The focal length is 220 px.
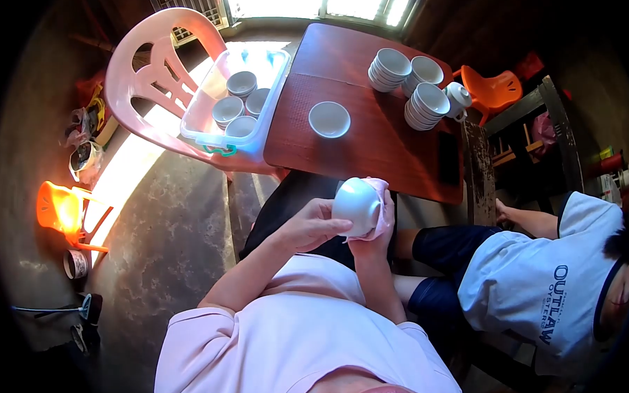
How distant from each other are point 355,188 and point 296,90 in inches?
15.12

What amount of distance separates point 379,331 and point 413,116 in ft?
1.634

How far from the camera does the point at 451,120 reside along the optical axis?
56.3 cm

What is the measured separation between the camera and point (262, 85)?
62.5cm

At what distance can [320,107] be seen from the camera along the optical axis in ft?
1.603

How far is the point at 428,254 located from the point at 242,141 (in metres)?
0.581

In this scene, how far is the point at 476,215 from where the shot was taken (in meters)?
0.561

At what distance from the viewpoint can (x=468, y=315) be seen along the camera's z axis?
1.272 feet

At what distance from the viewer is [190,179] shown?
1.039 meters

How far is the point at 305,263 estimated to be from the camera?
43.2 centimetres

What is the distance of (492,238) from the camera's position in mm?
415

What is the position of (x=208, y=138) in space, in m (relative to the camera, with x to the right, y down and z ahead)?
(-0.249, -0.136, 0.448)

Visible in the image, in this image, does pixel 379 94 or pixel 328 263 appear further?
pixel 379 94

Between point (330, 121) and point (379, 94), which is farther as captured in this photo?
point (379, 94)

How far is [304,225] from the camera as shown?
1.034 ft

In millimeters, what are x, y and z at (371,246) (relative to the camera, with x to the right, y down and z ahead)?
(95, 84, 344)

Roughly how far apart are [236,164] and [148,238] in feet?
2.778

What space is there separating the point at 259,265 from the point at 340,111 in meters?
0.389

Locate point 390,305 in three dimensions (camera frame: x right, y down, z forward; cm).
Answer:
(13.8, 20.3, 34.3)

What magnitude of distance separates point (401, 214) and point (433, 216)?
0.626ft
